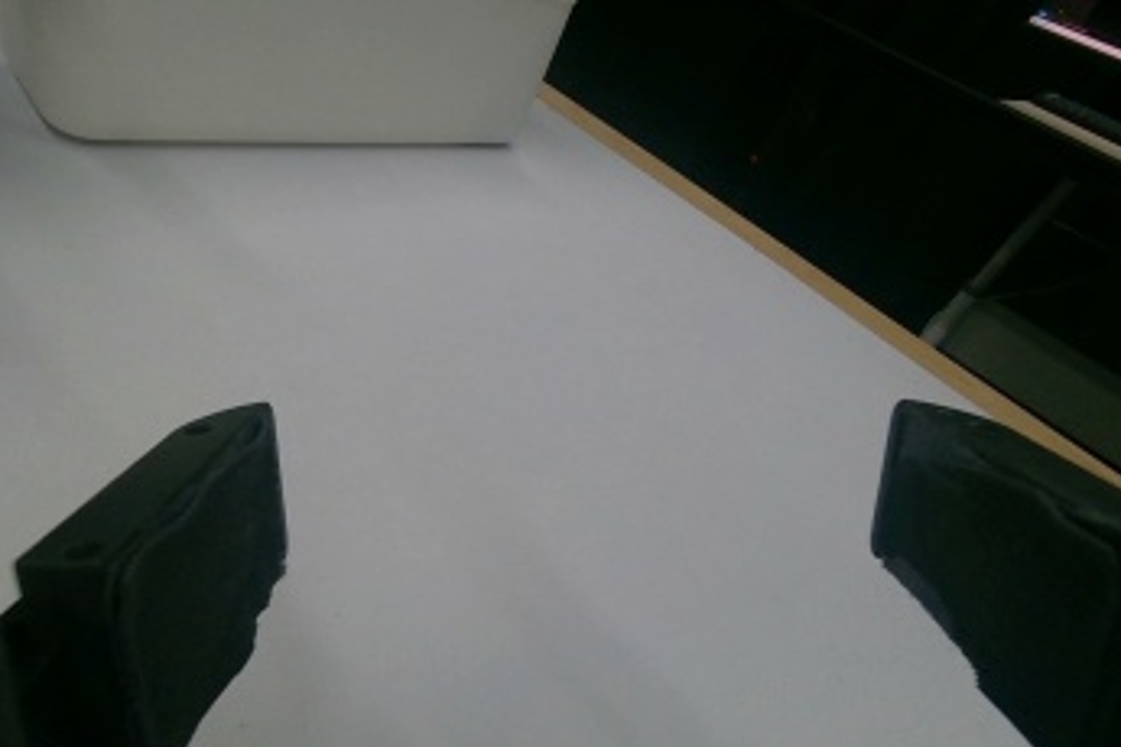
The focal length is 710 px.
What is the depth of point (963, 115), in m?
1.01
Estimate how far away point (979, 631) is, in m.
0.08
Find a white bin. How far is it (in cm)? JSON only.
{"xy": [225, 73], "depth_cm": 30.6}
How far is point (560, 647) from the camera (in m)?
0.19
